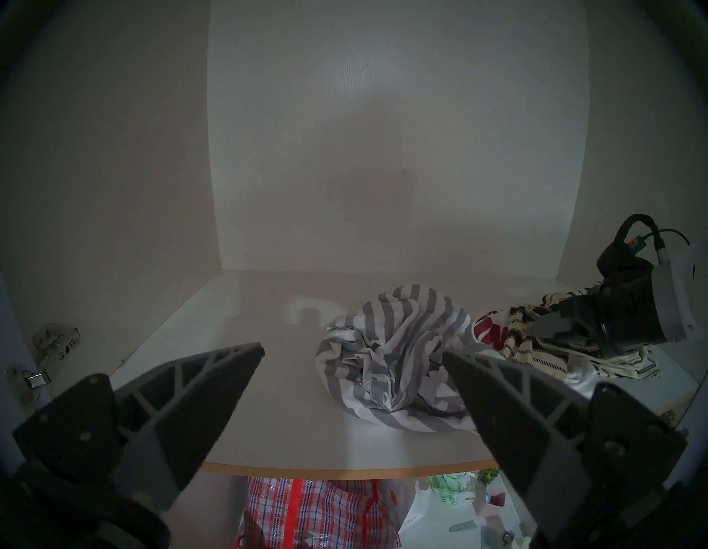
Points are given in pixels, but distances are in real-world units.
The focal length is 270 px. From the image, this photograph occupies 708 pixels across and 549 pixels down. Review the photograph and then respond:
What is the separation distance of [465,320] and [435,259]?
33.4 centimetres

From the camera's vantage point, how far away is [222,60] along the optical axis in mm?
516

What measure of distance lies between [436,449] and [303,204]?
0.560 metres

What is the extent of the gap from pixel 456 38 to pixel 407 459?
78.8 cm

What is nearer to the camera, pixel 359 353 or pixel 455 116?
pixel 359 353

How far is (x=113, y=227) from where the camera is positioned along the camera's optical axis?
316 mm

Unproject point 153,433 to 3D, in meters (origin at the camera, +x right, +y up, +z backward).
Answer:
(-0.046, -0.037, -0.053)

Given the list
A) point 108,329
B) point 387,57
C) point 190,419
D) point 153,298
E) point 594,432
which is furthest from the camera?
point 387,57

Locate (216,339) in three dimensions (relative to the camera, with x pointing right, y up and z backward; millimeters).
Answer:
(-216, -105, -413)

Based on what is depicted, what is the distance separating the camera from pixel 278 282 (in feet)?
2.079

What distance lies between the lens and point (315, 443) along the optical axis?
0.852 ft

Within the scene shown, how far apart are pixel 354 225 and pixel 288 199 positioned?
6.83 inches

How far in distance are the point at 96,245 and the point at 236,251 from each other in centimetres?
39.6

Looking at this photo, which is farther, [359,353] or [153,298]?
[153,298]

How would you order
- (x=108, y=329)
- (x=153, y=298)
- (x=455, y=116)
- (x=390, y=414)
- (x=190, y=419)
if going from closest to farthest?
(x=190, y=419) → (x=390, y=414) → (x=108, y=329) → (x=153, y=298) → (x=455, y=116)

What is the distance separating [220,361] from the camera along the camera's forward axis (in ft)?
0.268

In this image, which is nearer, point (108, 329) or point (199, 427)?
point (199, 427)

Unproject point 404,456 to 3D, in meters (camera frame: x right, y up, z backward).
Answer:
(0.052, -0.182, -0.250)

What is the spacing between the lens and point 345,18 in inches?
19.65

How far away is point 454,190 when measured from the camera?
649mm

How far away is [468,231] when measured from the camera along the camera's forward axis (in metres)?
0.691

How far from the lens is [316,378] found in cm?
34.7

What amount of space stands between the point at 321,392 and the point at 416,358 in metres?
0.125
